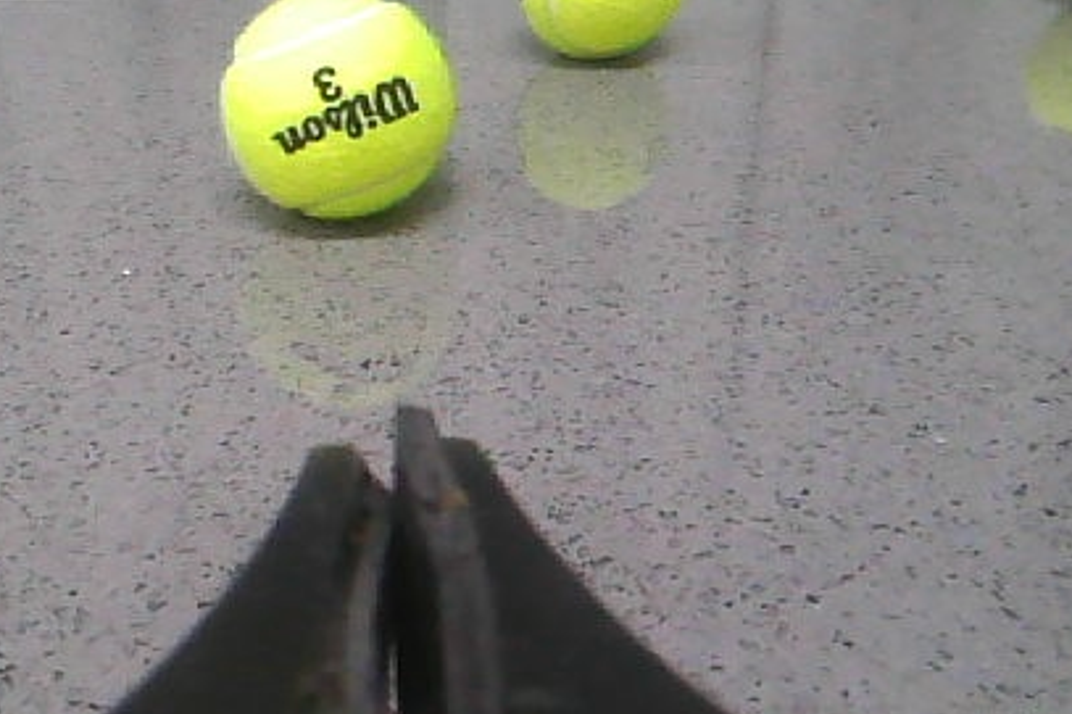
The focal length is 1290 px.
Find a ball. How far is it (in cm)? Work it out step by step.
Position in the image: (341, 96)
Edge pixels: (231, 64), (446, 142)
Span in pixels = √((446 − 231)² + (142 − 64)²) = 229 px
Actual span ≈ 6.8 cm
Depth = focal length × actual span ÷ span in pixels = 1290 × 6.8 ÷ 229 = 38.3 cm
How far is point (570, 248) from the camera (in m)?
0.373
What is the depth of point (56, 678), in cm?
22.5
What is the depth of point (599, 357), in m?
0.316
